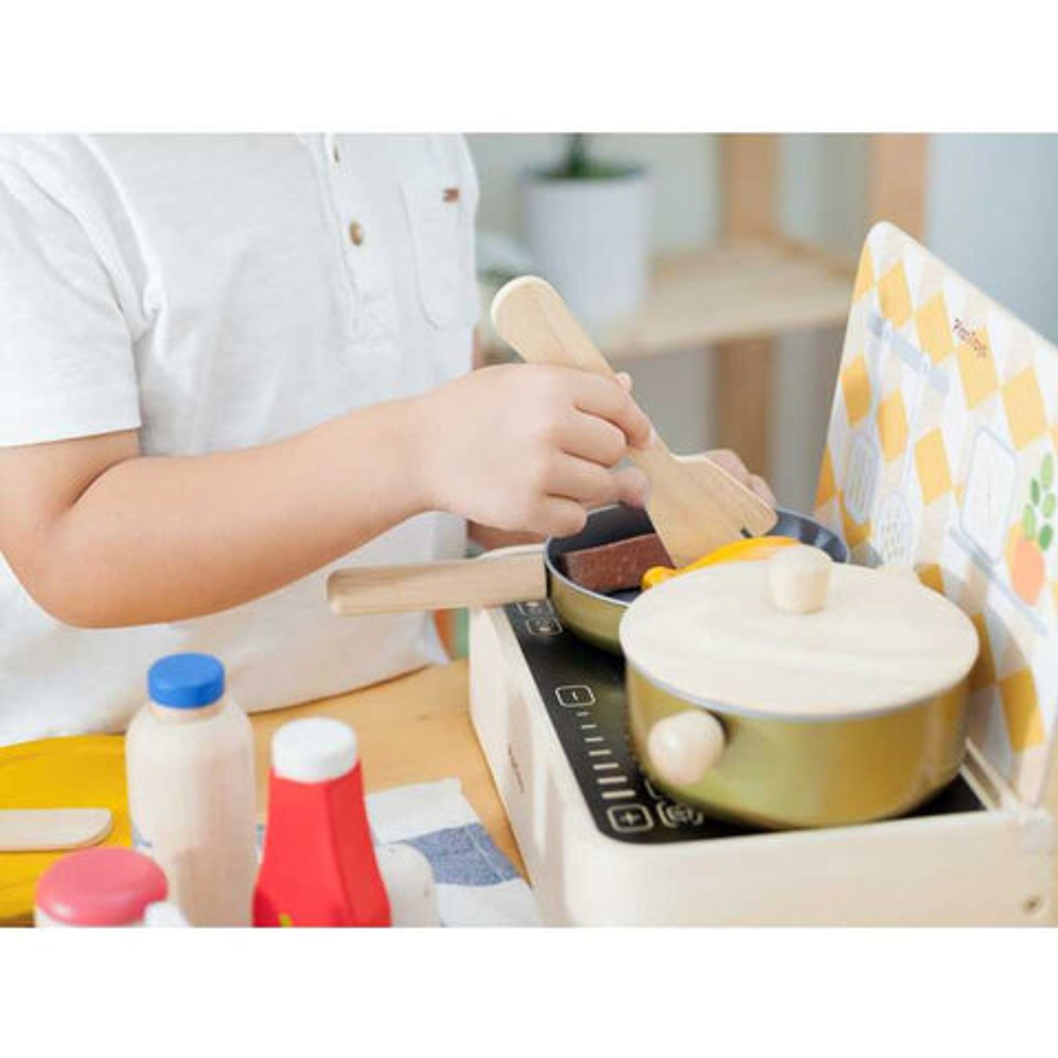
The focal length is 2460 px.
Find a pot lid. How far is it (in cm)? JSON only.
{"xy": [801, 640], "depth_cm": 83.6}
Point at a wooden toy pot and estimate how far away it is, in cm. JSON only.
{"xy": [799, 688], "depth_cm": 81.2}
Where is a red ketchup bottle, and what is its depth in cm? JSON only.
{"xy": [318, 834], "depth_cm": 77.6}
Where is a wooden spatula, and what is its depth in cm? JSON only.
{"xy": [673, 481], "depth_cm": 98.2}
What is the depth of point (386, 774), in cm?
100.2
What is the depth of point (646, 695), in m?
0.837
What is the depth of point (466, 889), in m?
0.905
